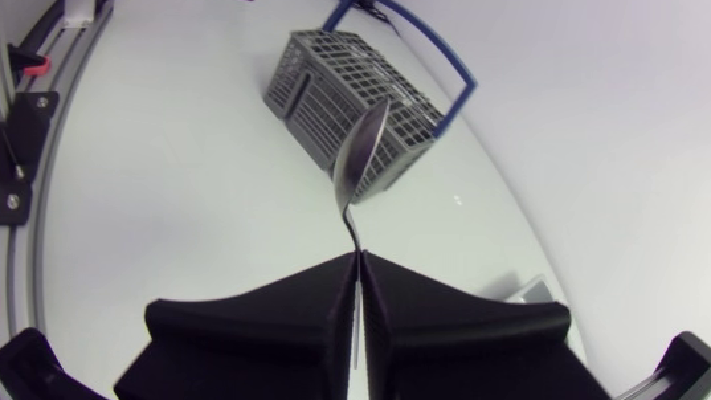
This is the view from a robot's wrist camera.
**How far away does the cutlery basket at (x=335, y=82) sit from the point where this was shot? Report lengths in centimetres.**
The camera is 32.6 centimetres from the cutlery basket at (x=335, y=82).

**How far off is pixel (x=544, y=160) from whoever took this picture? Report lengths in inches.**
25.0 inches, roughly.

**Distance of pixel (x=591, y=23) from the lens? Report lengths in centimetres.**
That's 46.4 centimetres.

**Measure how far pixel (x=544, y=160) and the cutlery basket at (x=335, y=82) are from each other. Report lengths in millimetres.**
About 581 millimetres, straight-line.

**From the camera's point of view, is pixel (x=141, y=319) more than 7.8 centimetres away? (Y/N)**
Y.

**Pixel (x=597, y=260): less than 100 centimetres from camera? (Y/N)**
Y.

